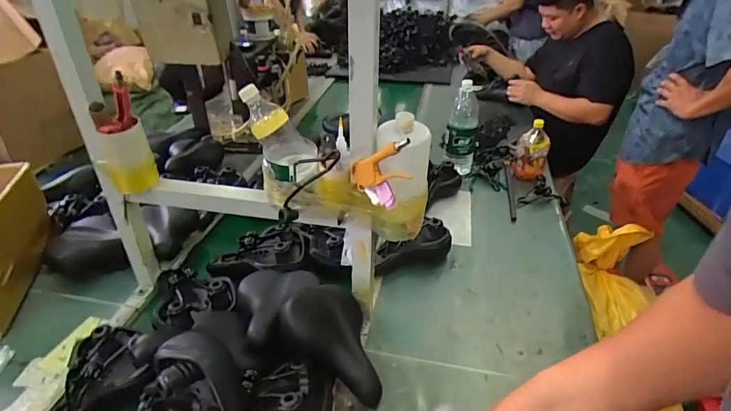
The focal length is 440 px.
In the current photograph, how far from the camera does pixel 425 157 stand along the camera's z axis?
2.342 feet

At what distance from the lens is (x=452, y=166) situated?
54.48 inches

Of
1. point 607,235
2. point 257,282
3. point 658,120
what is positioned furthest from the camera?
point 607,235

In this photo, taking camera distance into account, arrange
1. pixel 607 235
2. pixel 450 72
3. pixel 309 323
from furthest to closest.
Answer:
pixel 450 72 → pixel 607 235 → pixel 309 323

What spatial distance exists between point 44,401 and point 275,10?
1.48 metres

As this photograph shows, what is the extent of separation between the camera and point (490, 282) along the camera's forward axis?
3.516 ft

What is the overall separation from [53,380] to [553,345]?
3.263 feet

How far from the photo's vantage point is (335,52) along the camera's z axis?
8.847 ft

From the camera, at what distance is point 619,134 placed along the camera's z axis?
2322 mm

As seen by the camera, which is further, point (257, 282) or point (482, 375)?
point (257, 282)

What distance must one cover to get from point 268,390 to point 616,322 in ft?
3.73

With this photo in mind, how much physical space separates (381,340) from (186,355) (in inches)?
16.18

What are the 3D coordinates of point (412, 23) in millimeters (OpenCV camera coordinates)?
(258, -998, 2387)

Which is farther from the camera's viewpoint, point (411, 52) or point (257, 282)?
point (411, 52)

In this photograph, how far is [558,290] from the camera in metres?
1.03

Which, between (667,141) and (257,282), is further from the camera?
(667,141)

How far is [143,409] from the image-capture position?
671mm

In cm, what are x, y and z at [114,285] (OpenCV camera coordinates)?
(-61.2, 19.4, 106.1)

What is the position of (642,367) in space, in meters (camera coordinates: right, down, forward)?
(0.249, 0.145, 0.391)

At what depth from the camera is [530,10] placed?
2096 millimetres

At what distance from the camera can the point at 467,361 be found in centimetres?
88.4

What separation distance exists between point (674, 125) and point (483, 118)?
2.142ft

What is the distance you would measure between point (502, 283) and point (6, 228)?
117.9 cm
